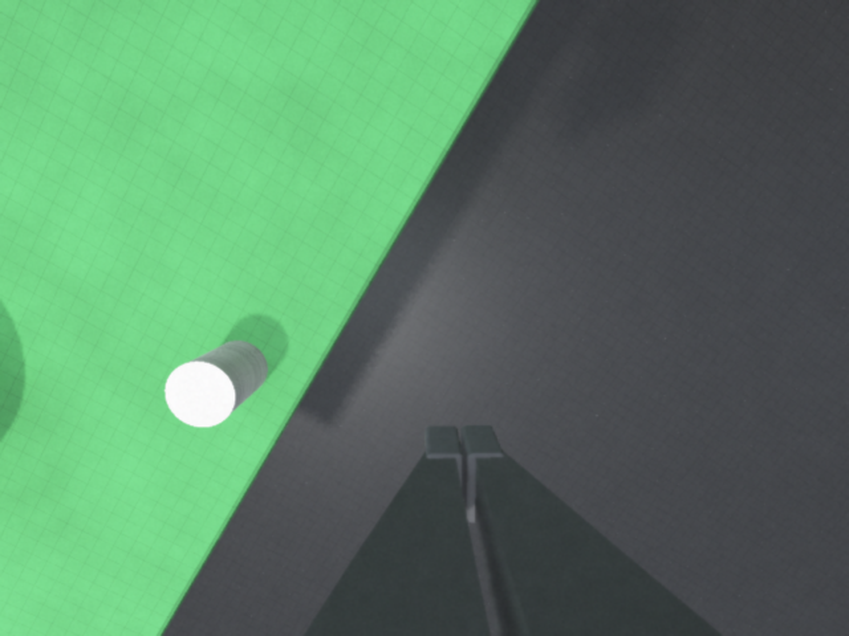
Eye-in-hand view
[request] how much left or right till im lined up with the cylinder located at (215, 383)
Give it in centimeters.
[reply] Seen from the wrist camera, the cylinder located at (215, 383) is offset from the fingertips by 9.8 cm to the left.
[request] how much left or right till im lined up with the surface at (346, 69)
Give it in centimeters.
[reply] Seen from the wrist camera, the surface at (346, 69) is offset from the fingertips by 4.5 cm to the left.
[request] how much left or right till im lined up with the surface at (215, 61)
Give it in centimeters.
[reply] Seen from the wrist camera, the surface at (215, 61) is offset from the fingertips by 10.5 cm to the left.
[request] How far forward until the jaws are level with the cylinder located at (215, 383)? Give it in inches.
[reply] Measured along the approach axis, the fingertips are short of the cylinder located at (215, 383) by 2.3 in.
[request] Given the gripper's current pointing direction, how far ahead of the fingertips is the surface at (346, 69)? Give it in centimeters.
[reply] The gripper's remaining advance to be level with the surface at (346, 69) is 9.5 cm.
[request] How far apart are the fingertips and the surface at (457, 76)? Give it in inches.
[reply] Distance from the claw tips to the surface at (457, 76) is estimated at 6.7 in.
